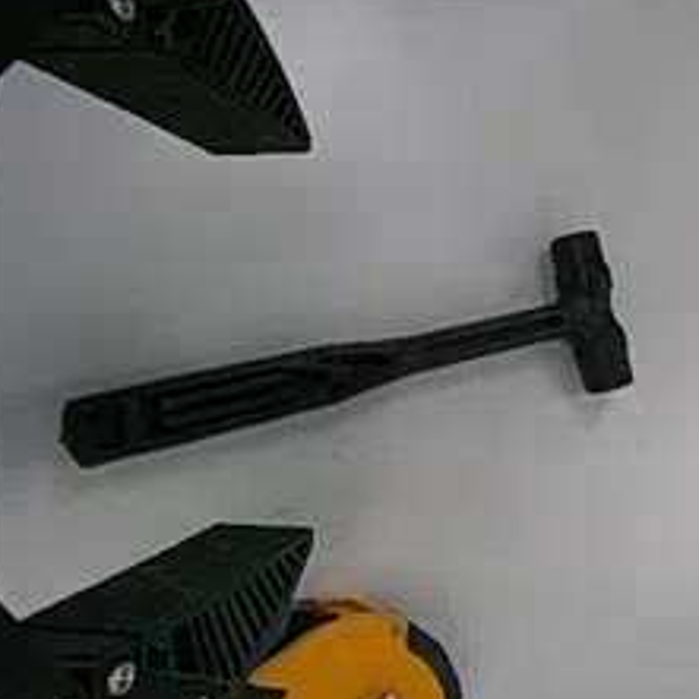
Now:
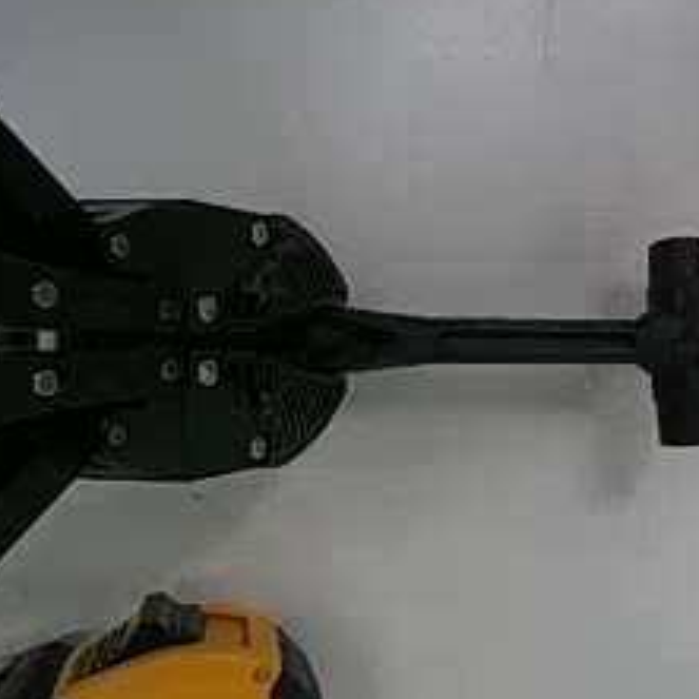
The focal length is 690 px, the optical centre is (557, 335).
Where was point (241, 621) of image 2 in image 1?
[352, 603]
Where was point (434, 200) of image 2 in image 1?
[417, 230]
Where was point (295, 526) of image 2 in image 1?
[368, 520]
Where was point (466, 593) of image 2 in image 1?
[508, 543]
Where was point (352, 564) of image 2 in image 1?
[419, 540]
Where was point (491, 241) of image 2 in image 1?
[467, 256]
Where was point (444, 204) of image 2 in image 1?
[424, 232]
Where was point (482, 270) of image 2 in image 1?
[465, 281]
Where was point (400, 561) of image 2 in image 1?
[454, 529]
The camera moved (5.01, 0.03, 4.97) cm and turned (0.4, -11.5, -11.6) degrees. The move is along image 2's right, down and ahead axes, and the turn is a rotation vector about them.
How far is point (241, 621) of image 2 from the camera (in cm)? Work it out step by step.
Same point in image 1: (352, 603)
Lens distortion: small
With the camera's turn undone = (352, 603) rotated by (-0.4, 11.5, 11.6) degrees = (448, 565)
Parallax in x = 448 - 241 = 207 px
Pixels from centre = 448 - 557 = -109 px
Depth = (focal length * move right - pixels from centre * move ahead) / parallax = (690 * 5.01 - (-109) * 4.97) / 207 = (3456.9 - (-541.73)) / 207 = 3998.63 / 207 = 19.3 cm
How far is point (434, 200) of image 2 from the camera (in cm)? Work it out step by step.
Same point in image 1: (417, 230)
Lens distortion: small
With the camera's turn undone = (417, 230) rotated by (-0.4, 11.5, 11.6) degrees = (579, 225)
Parallax in x = 579 - 434 = 145 px
Pixels from centre = 579 - 557 = 22 px
Depth = (focal length * move right - pixels from centre * move ahead) / parallax = (690 * 5.01 - 22 * 4.97) / 145 = (3456.9 - 109.34) / 145 = 3347.56 / 145 = 23.1 cm
